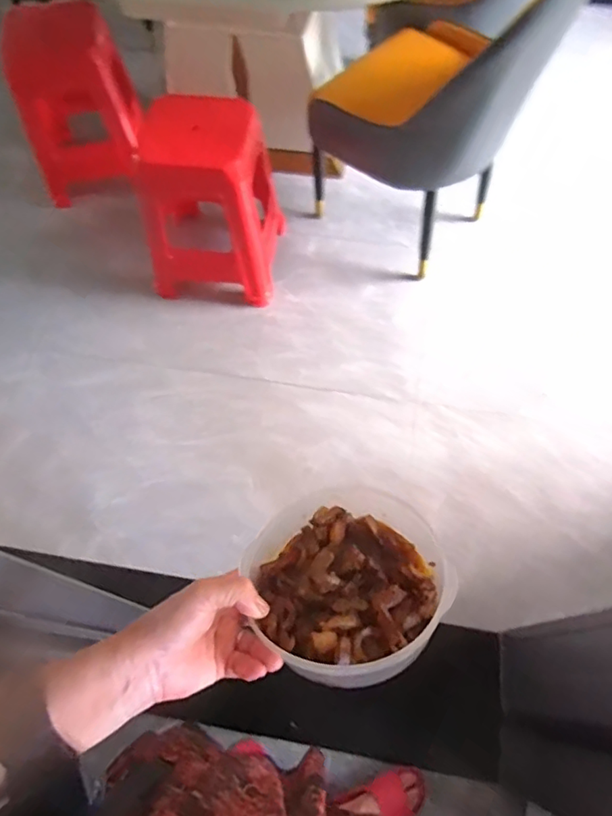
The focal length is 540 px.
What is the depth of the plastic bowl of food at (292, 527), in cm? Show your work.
Opposite edges: (277, 654), (419, 514)
True size: about 17.1 cm
Size in the image = sqrt((419 - 277)^2 + (654 - 514)^2) = 199 px
Distance = focal length * true size / size in the image = 540 * 17.1 / 199 = 46.4 cm
